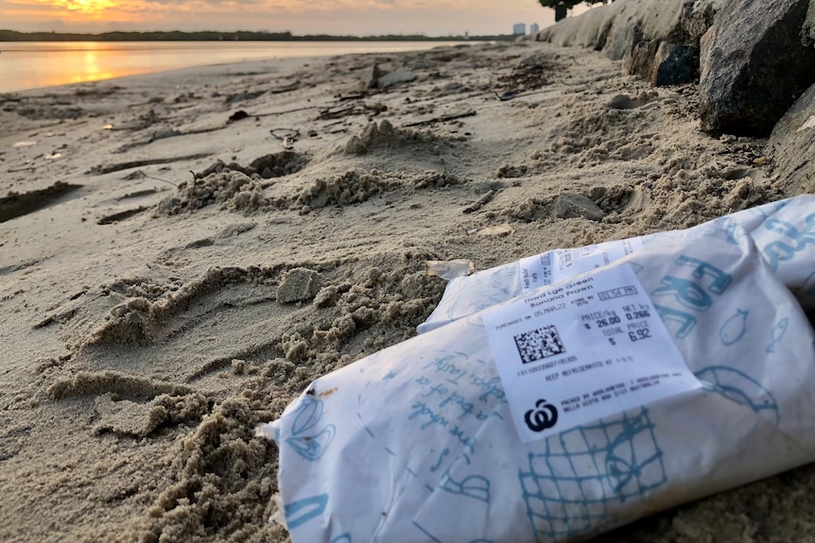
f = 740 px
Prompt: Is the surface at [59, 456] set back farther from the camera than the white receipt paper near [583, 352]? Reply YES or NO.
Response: YES.

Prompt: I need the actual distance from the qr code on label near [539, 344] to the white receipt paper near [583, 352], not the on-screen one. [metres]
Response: 0.016 m.

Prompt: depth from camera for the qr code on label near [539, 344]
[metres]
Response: 0.261 m.

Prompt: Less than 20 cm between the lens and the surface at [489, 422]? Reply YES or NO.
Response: NO.

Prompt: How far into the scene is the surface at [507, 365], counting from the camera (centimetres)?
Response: 25.9 cm.

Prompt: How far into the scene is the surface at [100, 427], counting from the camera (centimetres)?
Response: 37.1 cm.

